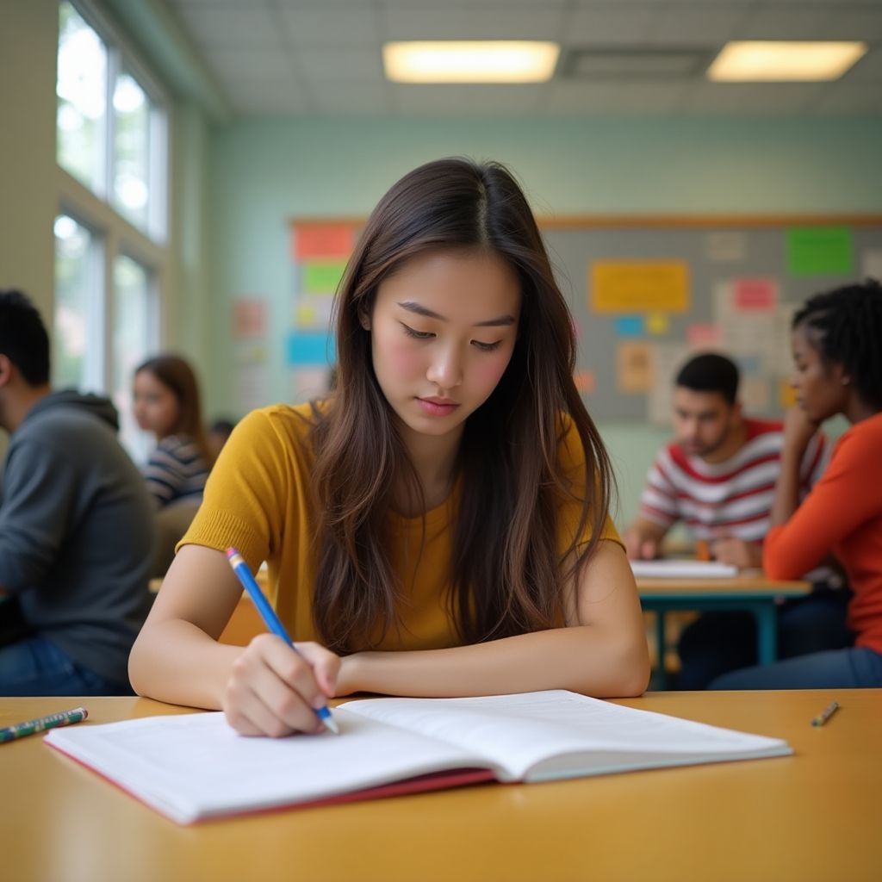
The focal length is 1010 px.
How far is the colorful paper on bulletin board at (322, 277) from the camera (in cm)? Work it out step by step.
Opposite edges: (299, 277), (341, 277)
Physical span ≈ 23.7 cm
Apparent span = 341 - 299 = 42 px
Distance = focal length · physical span / apparent span = 1010 · 23.7 / 42 = 569.9 cm
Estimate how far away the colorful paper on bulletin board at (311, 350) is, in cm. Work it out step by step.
Opposite edges: (287, 348), (334, 348)
Physical span ≈ 25.9 cm
Apparent span = 334 - 287 = 47 px
Distance = focal length · physical span / apparent span = 1010 · 25.9 / 47 = 556.6 cm
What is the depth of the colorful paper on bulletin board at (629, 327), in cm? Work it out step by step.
Opposite edges: (614, 326), (644, 326)
Physical span ≈ 16.3 cm
Apparent span = 644 - 614 = 30 px
Distance = focal length · physical span / apparent span = 1010 · 16.3 / 30 = 548.8 cm
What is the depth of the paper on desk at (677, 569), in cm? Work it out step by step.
Opposite edges: (632, 569), (736, 568)
Physical span ≈ 26.0 cm
Apparent span = √((736 - 632)² + (569 - 568)²) = 104 px
Distance = focal length · physical span / apparent span = 1010 · 26.0 / 104 = 252.5 cm
